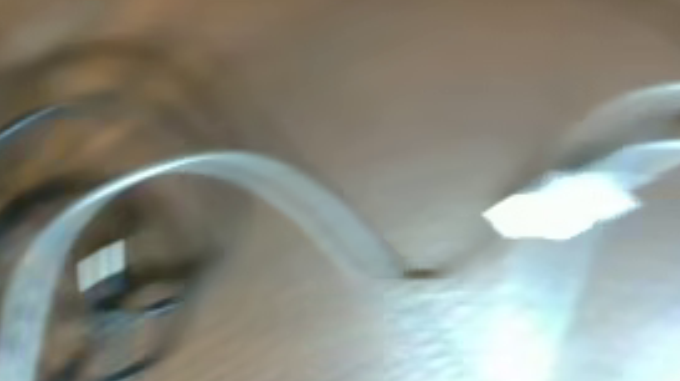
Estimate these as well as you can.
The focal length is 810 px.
Question: how far away is the surface at (242,93) from the camera in this shot
[inches]
Answer: ~10.4 inches.

Question: the surface at (205,88) vs the surface at (33,349), which is further away
Answer: The surface at (33,349).

Question: Of the two, the surface at (16,329) and the surface at (312,250), which is closest to the camera?
Answer: The surface at (312,250).

Question: Looking at this photo, what's the depth of the surface at (46,215)? [inches]
Answer: ~11.9 inches.

Question: Next, the distance between the surface at (46,215) and the surface at (16,329). [inches]
Answer: ~2.1 inches.

Question: For this image, determine the depth of the surface at (120,257). [inches]
Answer: ~11.7 inches.

Question: dist the surface at (242,93) to the surface at (33,349)? [inches]
Answer: ~5.7 inches.

